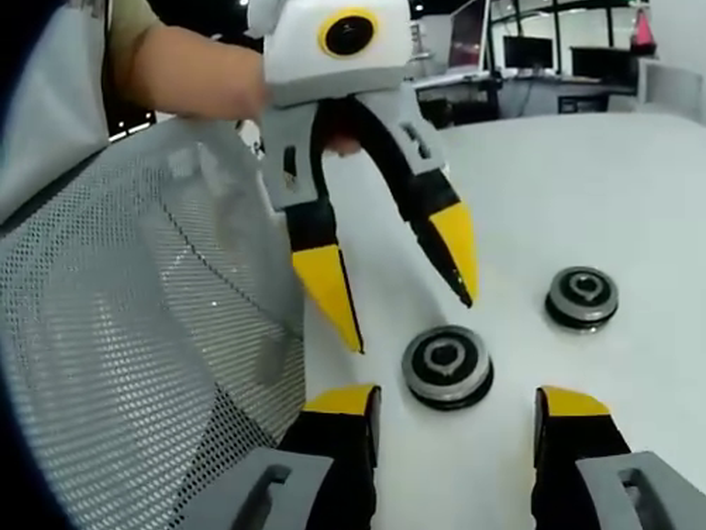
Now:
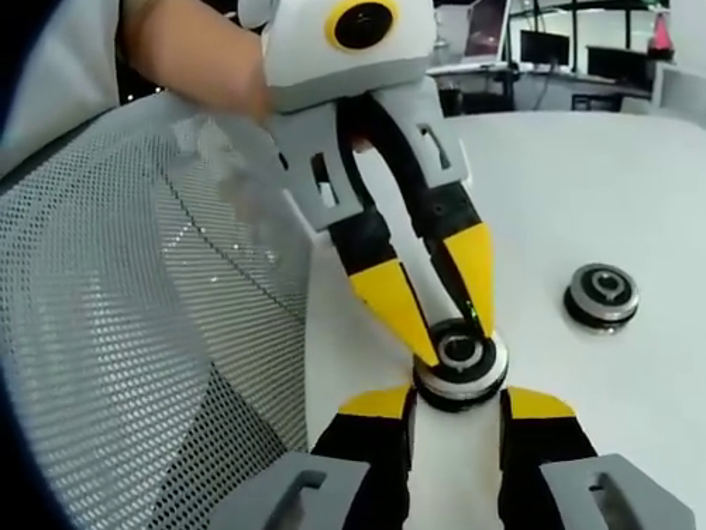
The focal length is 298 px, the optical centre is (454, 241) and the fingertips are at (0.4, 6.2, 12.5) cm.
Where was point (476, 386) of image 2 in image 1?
[460, 387]
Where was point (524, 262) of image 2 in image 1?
[506, 269]
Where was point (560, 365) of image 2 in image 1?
[542, 365]
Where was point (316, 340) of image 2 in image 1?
[314, 357]
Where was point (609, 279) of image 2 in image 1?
[587, 281]
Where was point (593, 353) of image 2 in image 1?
[576, 352]
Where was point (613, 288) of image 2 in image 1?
[592, 289]
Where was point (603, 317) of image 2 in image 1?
[583, 318]
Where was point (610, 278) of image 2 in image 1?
[589, 280]
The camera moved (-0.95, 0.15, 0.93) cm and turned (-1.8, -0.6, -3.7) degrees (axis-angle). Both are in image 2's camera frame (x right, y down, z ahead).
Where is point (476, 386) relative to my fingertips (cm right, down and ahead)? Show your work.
In image 1: (460, 387)
Lens distortion: too large to triangulate
Depth by eye ≈ 11.1 cm
Right of the camera ≈ 0.9 cm
Down from the camera ≈ 5.9 cm
Offset = (right, down, depth) − fingertips = (0.9, 5.9, 11.1) − (0.4, 6.2, 12.5) = (0.5, -0.3, -1.4) cm
Between the fingers? yes
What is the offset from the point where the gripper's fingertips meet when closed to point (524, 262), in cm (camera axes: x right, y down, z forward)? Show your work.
In image 1: (506, 269)
Lens distortion: small
Without the rotation = (506, 269) rotated by (1.8, 0.6, 3.7) degrees = (507, 263)
Disparity in x = 507 − 524 = -17 px
Pixels from centre = 507 − 454 = 53 px
Depth = (focal length × move right − pixels from centre × move ahead) ÷ disparity = (298 × (-0.95) − 53 × 0.93) ÷ (-17) = (-283.1 − 49.29) ÷ (-17) = -332.39 ÷ (-17) = 19.6 cm
Right of the camera = (x − centre x) × depth ÷ focal length = (524 − 454) × 19.6 ÷ 298 = 4.6 cm
Down from the camera = (y − centre y) × depth ÷ focal length = (262 − 241) × 19.6 ÷ 298 = 1.4 cm
Offset = (right, down, depth) − fingertips = (4.6, 1.4, 19.6) − (0.4, 6.2, 12.5) = (4.2, -4.8, 7.1) cm
Between the fingers? no
